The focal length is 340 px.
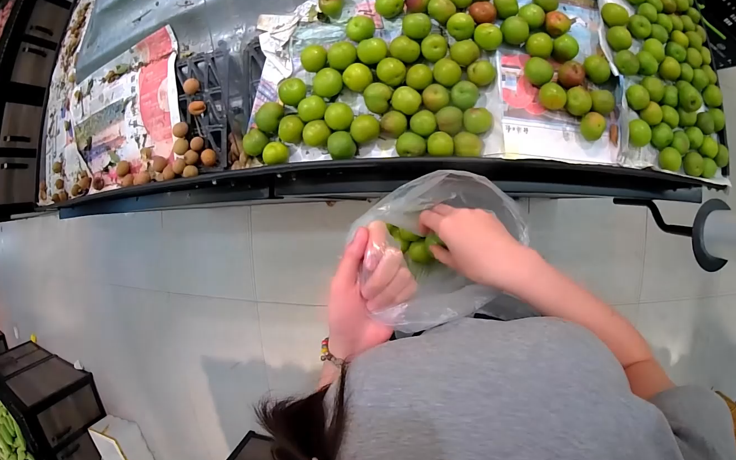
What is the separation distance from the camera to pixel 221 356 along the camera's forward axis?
1.670 m

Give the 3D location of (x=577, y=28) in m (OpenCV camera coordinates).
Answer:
(0.282, -0.293, 0.354)

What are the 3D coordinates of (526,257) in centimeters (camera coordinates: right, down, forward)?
(15.4, 2.6, 31.0)

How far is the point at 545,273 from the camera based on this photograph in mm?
300

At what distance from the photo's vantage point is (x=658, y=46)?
30.5 cm

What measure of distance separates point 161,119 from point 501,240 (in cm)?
56.0

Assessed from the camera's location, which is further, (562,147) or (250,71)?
(250,71)

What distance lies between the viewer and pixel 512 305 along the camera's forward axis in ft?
1.258

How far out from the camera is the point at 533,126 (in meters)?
0.383

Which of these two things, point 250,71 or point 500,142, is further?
point 250,71

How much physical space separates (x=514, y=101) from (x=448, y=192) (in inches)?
5.86

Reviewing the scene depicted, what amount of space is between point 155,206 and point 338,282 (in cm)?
58.3

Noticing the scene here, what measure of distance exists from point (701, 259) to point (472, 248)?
39.6 cm

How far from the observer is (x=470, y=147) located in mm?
409

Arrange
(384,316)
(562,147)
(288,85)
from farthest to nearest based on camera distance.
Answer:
1. (288,85)
2. (562,147)
3. (384,316)

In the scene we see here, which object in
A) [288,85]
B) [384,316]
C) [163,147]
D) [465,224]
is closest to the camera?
[384,316]

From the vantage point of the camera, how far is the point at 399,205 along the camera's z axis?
0.321 meters

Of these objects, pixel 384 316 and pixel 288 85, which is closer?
pixel 384 316

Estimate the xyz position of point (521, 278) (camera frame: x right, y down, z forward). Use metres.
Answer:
(0.147, 0.046, 0.305)

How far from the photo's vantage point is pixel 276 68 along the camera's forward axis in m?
0.440

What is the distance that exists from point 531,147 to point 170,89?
56.3cm

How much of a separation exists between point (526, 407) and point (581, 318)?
0.528 feet

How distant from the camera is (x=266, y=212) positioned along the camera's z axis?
1.550m
